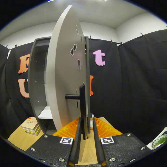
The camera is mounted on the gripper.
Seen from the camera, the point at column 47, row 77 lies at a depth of 4.2in.
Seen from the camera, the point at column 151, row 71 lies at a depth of 24.4in.
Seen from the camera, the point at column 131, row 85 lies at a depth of 36.2in.
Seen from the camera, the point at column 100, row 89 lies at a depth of 41.0in.
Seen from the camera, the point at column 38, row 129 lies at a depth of 21.2in.
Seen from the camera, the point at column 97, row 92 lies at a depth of 40.9in.
